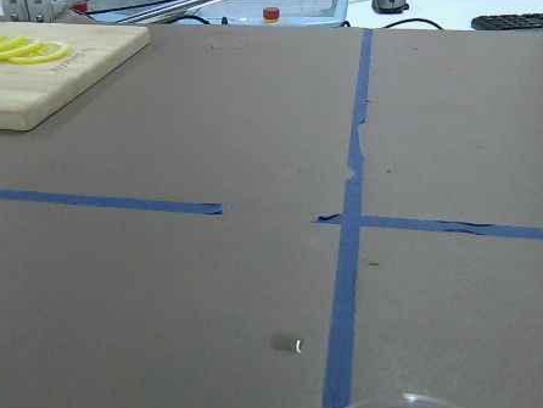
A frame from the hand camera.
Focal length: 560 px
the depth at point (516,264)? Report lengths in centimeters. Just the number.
27.3
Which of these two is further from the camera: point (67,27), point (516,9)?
point (516,9)
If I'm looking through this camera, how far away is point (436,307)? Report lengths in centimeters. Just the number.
24.9
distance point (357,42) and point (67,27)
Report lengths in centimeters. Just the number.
31.2
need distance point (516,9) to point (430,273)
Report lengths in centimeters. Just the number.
105.2
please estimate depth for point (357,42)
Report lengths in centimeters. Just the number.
60.0
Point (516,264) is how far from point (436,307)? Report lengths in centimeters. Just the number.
5.4
